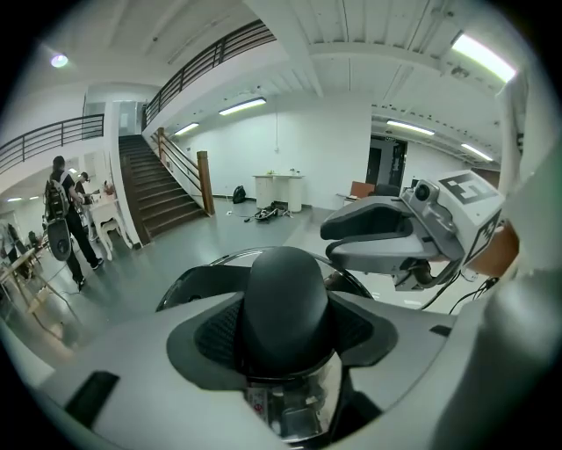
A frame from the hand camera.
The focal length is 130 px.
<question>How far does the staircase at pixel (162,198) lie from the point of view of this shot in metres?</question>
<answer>2.10 m</answer>
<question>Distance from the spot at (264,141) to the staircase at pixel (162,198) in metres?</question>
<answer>2.58 m</answer>
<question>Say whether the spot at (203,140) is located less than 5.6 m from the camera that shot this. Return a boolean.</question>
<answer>True</answer>
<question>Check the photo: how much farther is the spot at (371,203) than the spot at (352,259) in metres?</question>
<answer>0.03 m</answer>
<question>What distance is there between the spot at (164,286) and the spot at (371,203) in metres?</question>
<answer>1.60 m</answer>
